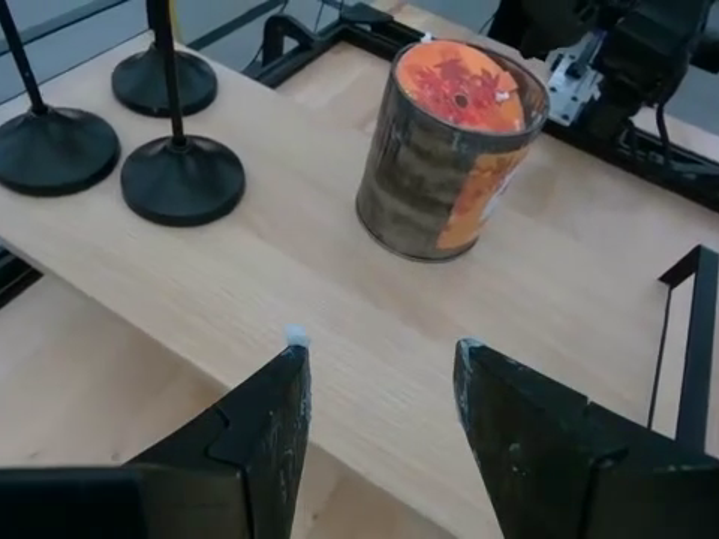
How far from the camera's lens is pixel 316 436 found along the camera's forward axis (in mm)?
200

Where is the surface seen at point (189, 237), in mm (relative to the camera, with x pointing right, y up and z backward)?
(-89, 17, -248)

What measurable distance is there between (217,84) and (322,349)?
0.698 feet

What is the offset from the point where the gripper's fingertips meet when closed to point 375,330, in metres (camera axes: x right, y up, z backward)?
(0.003, -0.009, -0.126)

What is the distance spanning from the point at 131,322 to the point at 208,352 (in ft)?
0.128

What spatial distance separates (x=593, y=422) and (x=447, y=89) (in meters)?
0.196

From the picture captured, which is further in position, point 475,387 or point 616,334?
point 616,334

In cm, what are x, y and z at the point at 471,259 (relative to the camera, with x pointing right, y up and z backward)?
(6.2, 0.5, -27.7)

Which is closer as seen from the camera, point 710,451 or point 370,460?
point 370,460

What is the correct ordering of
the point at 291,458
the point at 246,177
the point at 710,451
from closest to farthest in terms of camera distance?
1. the point at 291,458
2. the point at 246,177
3. the point at 710,451

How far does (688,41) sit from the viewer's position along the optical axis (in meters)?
0.519

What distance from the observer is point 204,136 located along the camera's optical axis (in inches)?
11.65

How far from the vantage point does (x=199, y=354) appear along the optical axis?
211 mm

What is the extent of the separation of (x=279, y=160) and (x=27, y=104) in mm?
160

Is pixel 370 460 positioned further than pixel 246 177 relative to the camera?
No

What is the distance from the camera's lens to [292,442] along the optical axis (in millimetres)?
82

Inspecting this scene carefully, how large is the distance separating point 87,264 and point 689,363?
281mm

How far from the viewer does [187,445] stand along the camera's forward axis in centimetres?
6.1

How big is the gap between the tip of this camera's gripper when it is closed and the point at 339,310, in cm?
12.9

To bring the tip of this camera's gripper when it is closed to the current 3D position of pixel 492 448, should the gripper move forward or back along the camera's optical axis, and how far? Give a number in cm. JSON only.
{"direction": "back", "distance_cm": 2.3}

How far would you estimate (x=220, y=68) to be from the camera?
344 millimetres

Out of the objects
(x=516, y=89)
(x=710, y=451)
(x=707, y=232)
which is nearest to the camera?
(x=516, y=89)

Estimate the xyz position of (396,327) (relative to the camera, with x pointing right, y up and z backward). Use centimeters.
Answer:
(1.8, -2.8, -23.9)

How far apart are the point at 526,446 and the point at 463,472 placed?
14.3cm

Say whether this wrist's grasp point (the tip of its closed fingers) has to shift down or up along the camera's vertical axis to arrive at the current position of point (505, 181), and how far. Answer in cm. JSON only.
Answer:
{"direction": "up", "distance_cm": 6.2}

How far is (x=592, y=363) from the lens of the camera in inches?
9.81

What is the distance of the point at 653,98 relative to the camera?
1.879 ft
